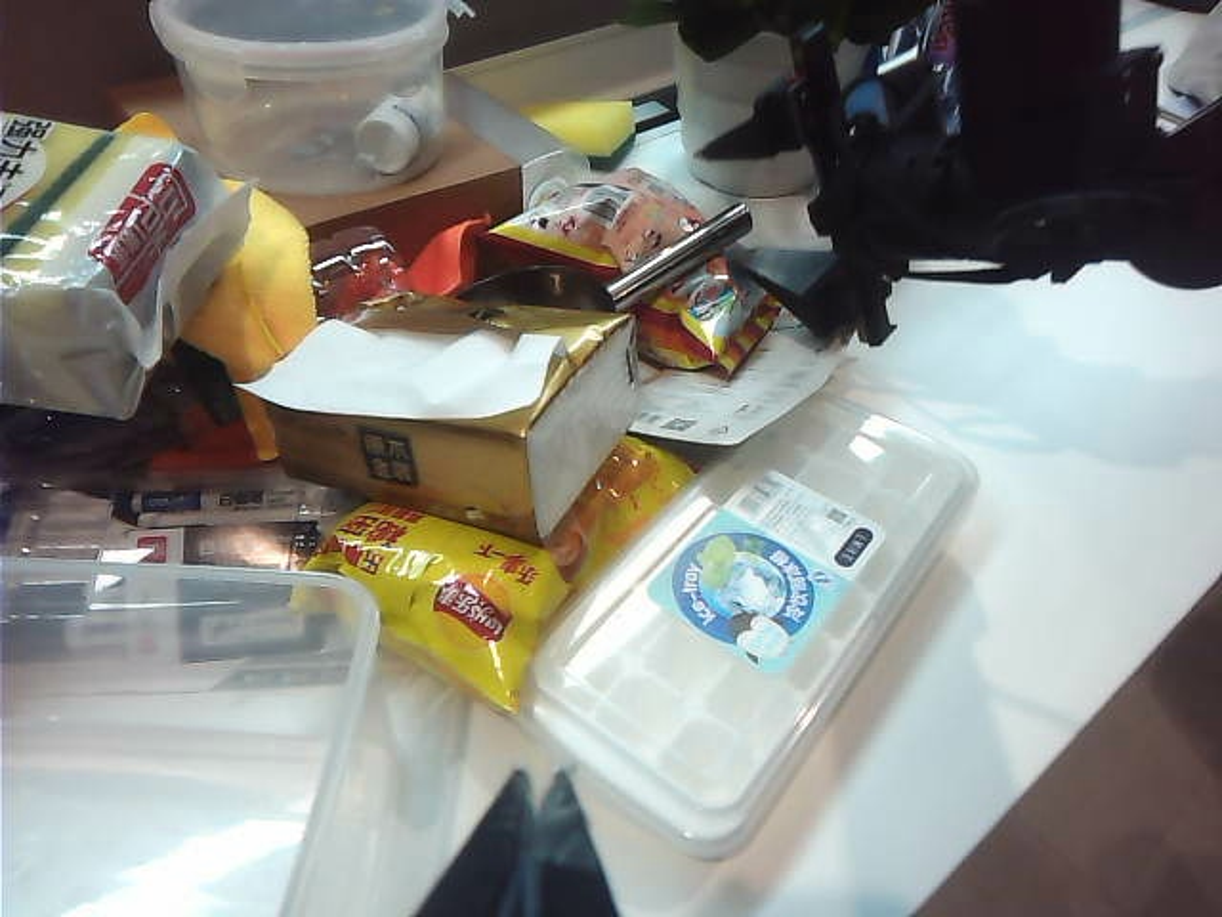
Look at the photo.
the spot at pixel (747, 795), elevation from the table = 0.030 m
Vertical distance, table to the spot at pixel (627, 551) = 0.026 m
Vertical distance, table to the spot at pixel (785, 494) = 0.028 m
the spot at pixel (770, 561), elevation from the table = 0.029 m
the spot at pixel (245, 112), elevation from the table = 0.119 m
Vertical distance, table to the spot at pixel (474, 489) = 0.082 m
